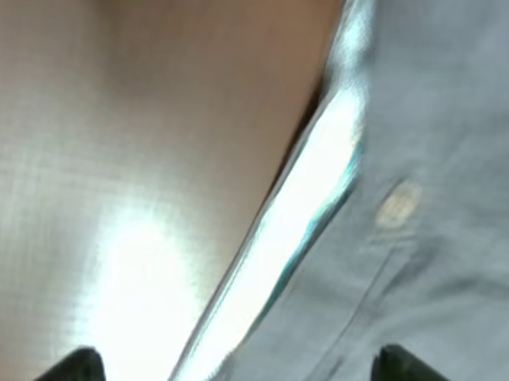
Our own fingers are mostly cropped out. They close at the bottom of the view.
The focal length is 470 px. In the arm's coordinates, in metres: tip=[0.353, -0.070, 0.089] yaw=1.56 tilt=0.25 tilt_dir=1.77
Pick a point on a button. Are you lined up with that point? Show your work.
Button: pixel (397, 202)
Spot straight below the gripper: (175, 192)
Error right in the image ~ 0.096 m
Error up in the image ~ -0.013 m
Image right, in the arm's axes = (cos(yaw), sin(yaw)) = (cos(1.56), sin(1.56)) = (0.011, 1.000)
Image up, in the arm's axes = (-sin(yaw), cos(yaw)) = (-1.000, 0.011)
Move = error right * image right + error up * image up = 0.096 * (0.011, 1.000) + (-0.013) * (-1.000, 0.011) = (0.014, 0.096) m
New position = tip + move = (0.353, -0.070) + (0.014, 0.096) = (0.367, 0.026) m
Length of the move = sqrt(0.014**2 + 0.096**2) = 0.097 m
Lined up (within 0.02 m)? 0.097 >= 0.02, so no
